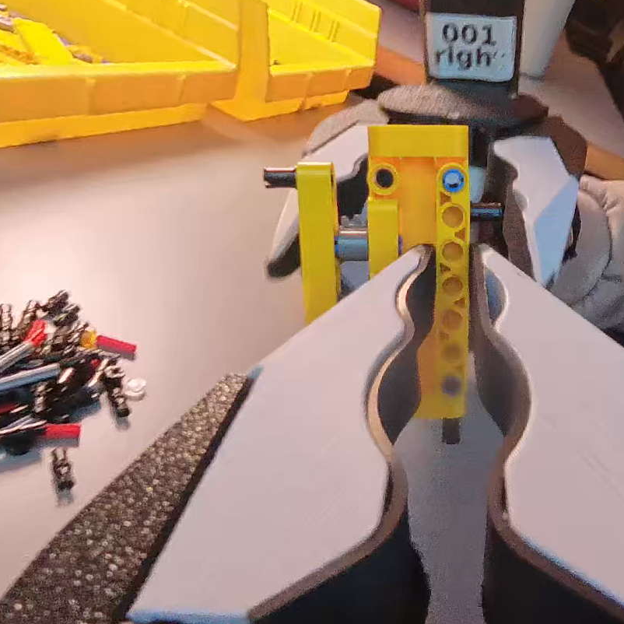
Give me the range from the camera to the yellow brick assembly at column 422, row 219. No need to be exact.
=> 6 inches
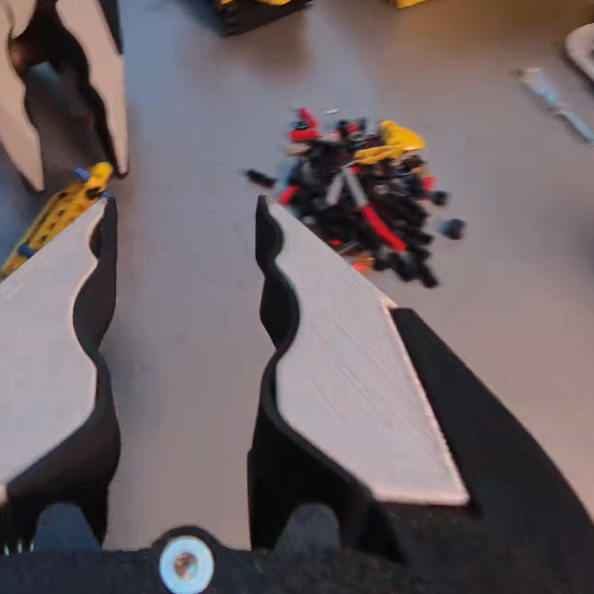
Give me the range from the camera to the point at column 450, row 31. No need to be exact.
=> 13 inches
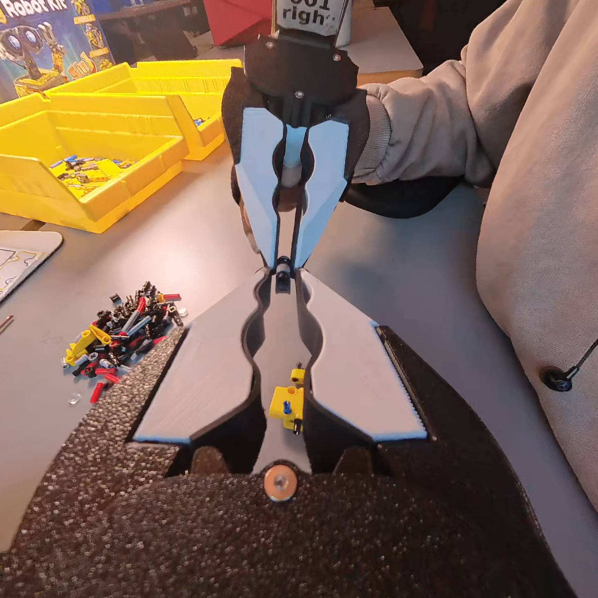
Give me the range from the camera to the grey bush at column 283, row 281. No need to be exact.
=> 6 inches
